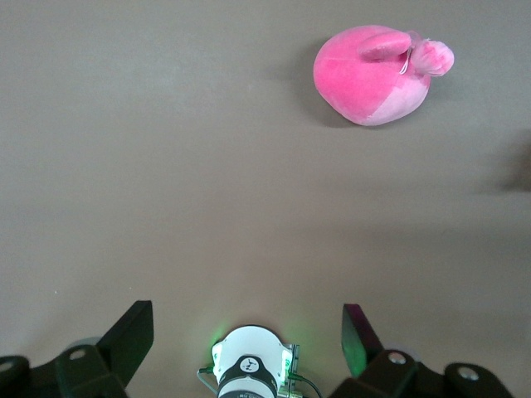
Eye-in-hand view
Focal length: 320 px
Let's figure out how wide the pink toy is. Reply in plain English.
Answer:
roughly 6.4 inches
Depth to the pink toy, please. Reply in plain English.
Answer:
It's about 17.4 inches away.
